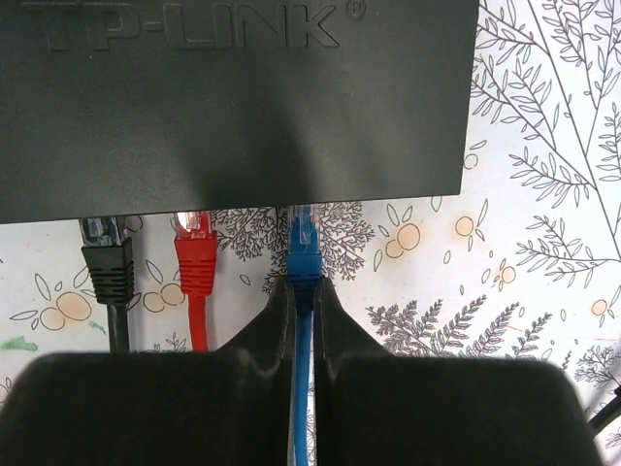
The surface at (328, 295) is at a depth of 12.0 cm.
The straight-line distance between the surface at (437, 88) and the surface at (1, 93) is 11.7 cm.
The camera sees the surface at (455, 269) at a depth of 16.2 cm.
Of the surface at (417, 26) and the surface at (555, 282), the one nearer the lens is the surface at (417, 26).
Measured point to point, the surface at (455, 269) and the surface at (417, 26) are 9.7 cm apart.
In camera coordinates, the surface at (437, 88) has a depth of 11.1 cm.
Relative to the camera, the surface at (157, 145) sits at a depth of 10.5 cm.
